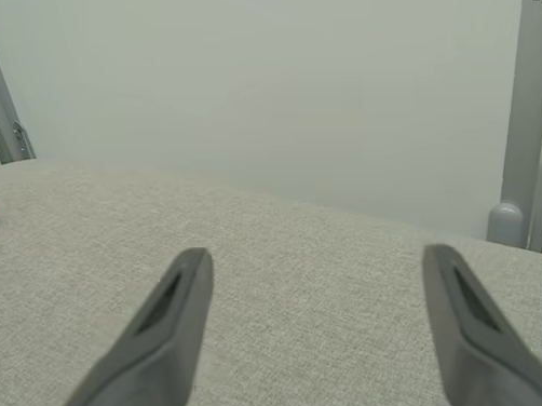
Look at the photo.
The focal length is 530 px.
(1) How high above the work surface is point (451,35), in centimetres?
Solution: about 7.7 cm
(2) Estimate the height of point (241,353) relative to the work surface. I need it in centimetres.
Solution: about 0.0 cm
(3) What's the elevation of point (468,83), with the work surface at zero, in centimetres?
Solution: about 2.6 cm
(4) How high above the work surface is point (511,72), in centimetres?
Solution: about 4.0 cm
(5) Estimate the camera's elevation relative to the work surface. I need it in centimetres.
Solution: about 18.8 cm
